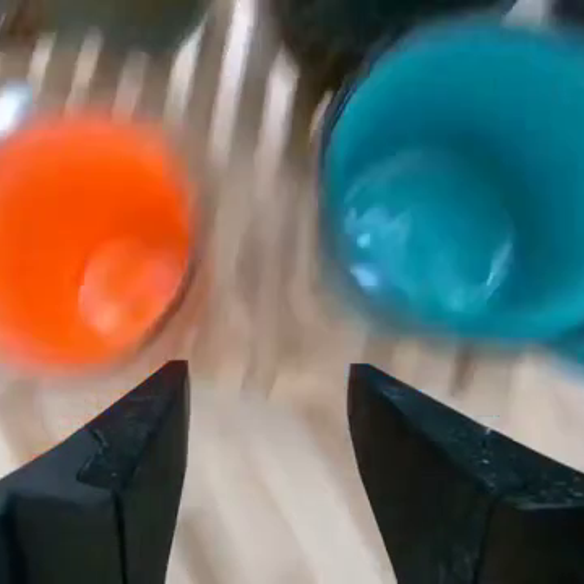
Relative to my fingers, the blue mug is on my right.
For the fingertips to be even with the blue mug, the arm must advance 13.2 cm.
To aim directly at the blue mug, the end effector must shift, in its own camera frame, up.
